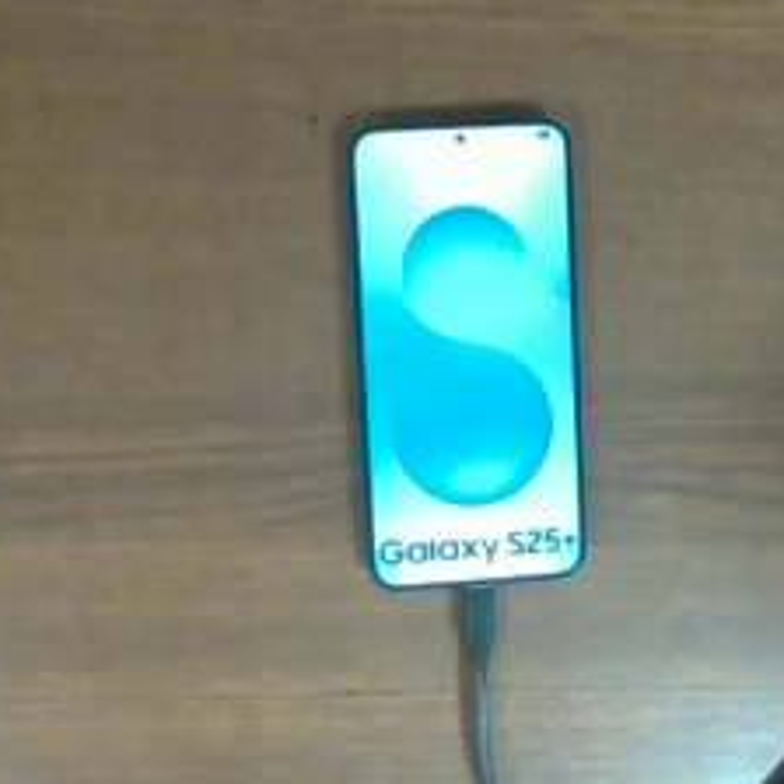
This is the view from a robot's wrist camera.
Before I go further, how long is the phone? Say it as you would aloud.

sixteen centimetres

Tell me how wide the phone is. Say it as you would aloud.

seven centimetres

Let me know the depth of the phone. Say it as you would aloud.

thirty-nine centimetres

